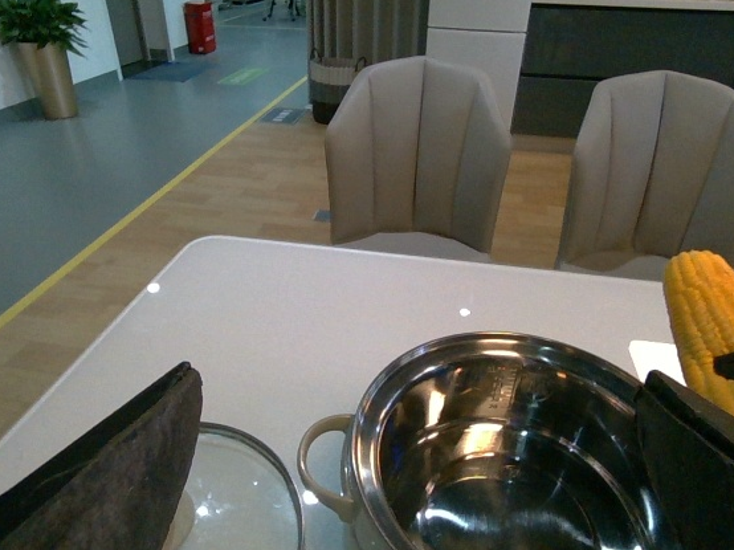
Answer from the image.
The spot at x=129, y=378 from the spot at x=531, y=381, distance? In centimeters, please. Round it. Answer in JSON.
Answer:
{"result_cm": 44}
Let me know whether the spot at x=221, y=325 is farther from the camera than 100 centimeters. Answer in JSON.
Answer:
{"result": false}
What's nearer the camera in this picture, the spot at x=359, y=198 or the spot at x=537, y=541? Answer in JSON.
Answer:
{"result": "spot at x=537, y=541"}
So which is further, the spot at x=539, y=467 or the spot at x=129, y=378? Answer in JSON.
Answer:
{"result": "spot at x=129, y=378"}
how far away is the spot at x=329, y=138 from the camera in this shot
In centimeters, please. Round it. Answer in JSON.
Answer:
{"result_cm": 134}
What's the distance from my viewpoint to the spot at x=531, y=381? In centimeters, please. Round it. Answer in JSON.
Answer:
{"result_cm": 43}
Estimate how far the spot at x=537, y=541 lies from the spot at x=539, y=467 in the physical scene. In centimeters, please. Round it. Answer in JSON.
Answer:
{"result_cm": 6}
